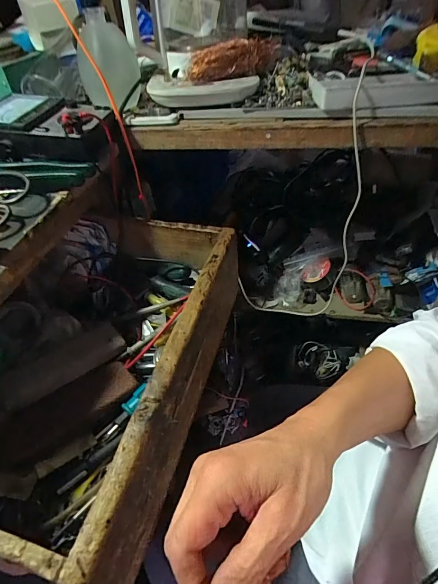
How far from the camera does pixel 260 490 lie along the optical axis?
0.730 feet

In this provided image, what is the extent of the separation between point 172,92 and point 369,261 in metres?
0.514

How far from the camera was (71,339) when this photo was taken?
47.1 centimetres

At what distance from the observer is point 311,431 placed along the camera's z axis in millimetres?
262

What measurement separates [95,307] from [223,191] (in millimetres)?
511

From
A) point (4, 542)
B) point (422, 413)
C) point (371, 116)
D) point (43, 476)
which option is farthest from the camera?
point (371, 116)

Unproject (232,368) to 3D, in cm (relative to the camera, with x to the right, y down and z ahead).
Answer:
(3.9, 21.1, 100.9)

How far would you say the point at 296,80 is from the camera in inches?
21.27

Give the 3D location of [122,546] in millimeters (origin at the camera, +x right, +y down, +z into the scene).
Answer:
(-77, 203, 289)

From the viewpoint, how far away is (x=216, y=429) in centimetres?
103.5

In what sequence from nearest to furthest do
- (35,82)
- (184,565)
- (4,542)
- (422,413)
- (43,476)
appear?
(184,565), (4,542), (422,413), (43,476), (35,82)

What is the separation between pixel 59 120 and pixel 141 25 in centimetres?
39.1

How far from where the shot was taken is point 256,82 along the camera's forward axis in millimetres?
537

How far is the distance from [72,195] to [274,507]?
39.5 cm

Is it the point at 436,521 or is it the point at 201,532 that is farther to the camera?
the point at 436,521

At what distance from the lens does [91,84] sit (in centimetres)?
55.4

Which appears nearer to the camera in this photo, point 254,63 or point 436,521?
point 436,521

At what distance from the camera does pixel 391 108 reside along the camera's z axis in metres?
0.469

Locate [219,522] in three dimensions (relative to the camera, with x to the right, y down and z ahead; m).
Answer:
(0.000, 0.137, 0.216)

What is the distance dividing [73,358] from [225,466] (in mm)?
287

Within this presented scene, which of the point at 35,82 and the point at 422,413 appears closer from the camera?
the point at 422,413

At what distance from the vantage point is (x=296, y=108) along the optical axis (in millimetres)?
513

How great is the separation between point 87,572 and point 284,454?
0.508 feet
